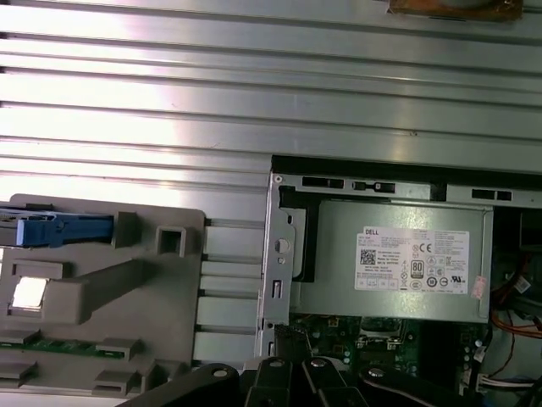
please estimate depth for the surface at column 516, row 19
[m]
0.390 meters
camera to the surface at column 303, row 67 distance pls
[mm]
384 millimeters
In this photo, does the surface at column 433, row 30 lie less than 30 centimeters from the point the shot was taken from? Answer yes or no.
No
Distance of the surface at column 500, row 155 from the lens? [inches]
15.1 inches
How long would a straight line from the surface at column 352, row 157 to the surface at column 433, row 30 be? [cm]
17.9 centimeters
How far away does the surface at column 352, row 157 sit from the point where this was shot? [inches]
15.0 inches
